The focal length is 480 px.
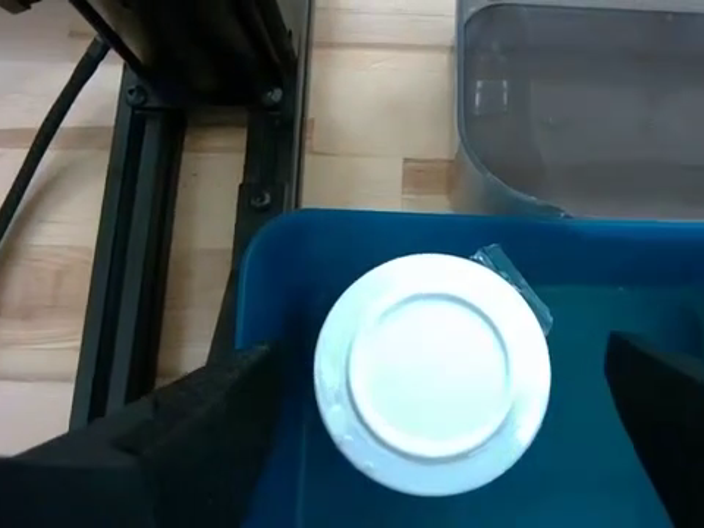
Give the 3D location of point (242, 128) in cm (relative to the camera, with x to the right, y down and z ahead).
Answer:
(-4.9, -6.2, 22.4)

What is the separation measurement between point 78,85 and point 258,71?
9.6 centimetres

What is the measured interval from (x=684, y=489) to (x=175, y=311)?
19.2 centimetres

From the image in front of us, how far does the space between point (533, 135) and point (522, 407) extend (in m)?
0.159

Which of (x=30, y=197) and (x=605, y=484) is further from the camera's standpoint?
(x=30, y=197)

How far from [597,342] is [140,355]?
18.5 cm

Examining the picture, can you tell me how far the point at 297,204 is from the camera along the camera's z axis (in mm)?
207

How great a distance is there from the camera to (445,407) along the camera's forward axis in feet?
0.278

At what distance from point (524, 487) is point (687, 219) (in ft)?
0.446

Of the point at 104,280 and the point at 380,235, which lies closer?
the point at 380,235

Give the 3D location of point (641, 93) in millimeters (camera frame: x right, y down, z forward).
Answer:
(134, -79, 205)

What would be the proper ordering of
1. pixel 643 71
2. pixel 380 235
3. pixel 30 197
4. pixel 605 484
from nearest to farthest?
pixel 380 235 → pixel 605 484 → pixel 643 71 → pixel 30 197

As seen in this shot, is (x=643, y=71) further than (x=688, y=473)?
Yes

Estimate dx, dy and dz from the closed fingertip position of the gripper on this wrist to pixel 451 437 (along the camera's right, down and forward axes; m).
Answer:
(-0.004, 0.011, -0.024)

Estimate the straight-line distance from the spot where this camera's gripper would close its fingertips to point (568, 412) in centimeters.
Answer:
11.0

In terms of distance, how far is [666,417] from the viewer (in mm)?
79

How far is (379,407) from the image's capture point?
0.282ft

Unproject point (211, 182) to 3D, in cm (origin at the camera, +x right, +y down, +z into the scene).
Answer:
(-6.2, -3.7, 22.2)

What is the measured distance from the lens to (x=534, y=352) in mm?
86

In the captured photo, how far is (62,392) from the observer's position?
214mm

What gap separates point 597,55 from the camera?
21.0cm

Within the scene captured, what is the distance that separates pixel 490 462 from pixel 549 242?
0.091m

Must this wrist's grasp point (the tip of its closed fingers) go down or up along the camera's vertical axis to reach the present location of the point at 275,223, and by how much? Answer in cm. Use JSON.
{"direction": "up", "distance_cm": 3.2}

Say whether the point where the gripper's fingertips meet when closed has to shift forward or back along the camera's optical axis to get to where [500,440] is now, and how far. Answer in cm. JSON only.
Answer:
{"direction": "back", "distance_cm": 2.4}

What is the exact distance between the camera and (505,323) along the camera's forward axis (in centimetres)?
8.7

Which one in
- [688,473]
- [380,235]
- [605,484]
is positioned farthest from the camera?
[605,484]

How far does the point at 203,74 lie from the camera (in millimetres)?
177
